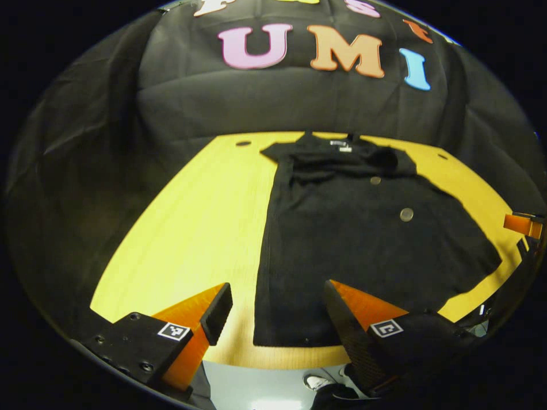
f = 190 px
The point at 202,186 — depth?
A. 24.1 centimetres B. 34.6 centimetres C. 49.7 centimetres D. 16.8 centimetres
B
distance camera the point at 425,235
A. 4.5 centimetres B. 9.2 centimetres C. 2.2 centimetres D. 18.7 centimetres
D
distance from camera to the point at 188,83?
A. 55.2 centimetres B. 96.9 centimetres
A
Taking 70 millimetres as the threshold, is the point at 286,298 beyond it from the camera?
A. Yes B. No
A
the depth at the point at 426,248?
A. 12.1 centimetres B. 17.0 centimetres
B
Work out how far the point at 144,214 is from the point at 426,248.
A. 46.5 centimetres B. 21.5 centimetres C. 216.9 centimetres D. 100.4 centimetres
A
